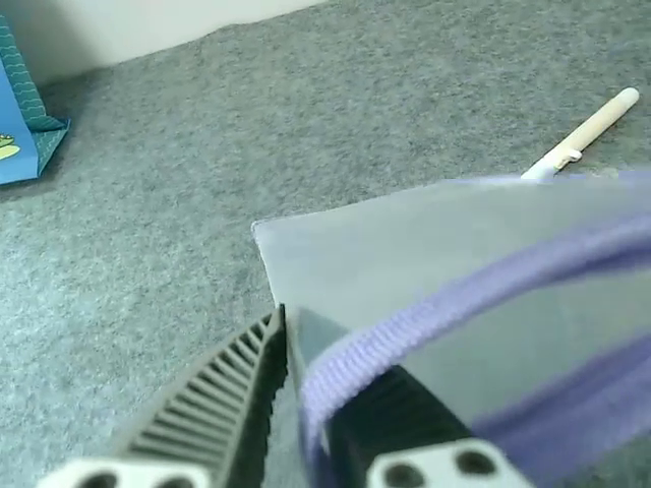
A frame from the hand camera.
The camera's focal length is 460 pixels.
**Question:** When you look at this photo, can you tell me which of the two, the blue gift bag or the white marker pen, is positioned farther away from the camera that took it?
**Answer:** the blue gift bag

